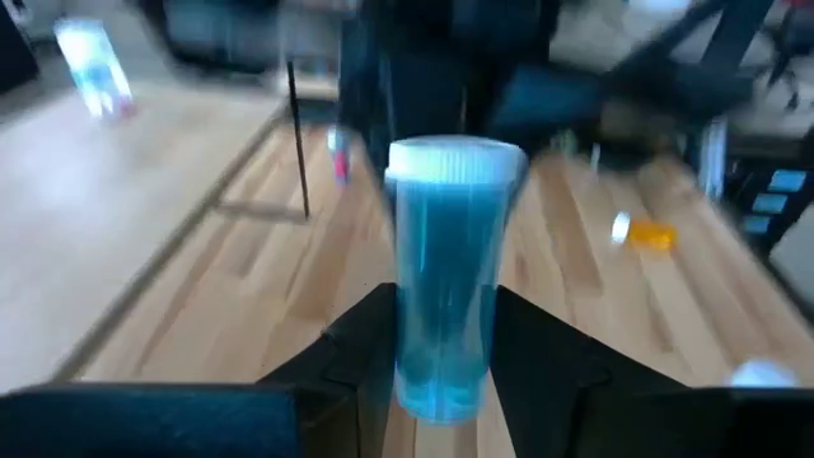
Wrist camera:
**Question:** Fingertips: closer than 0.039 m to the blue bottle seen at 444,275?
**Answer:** yes

